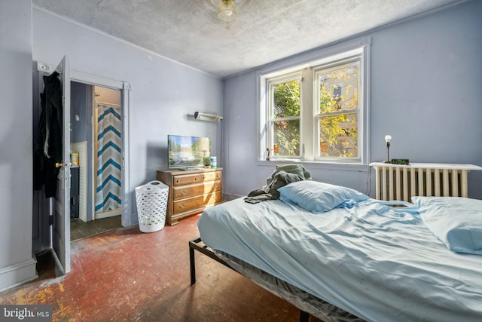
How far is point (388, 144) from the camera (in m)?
2.508
